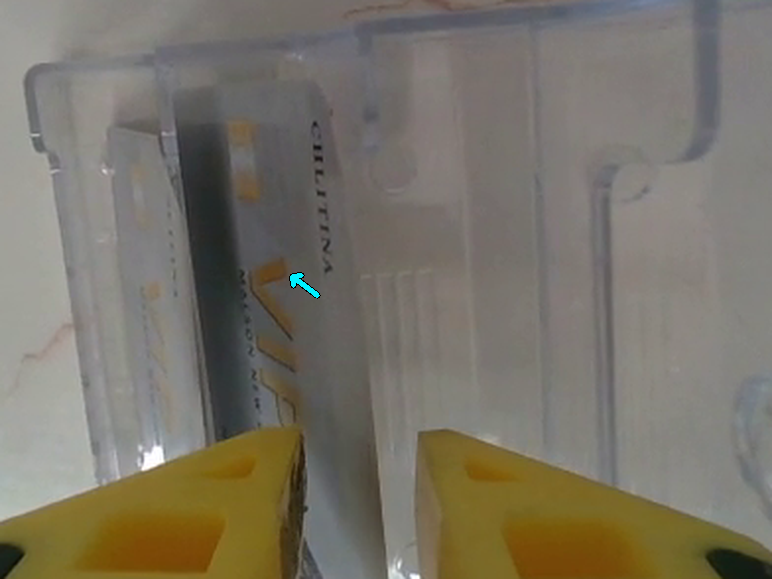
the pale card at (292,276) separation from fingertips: 2.5 centimetres.
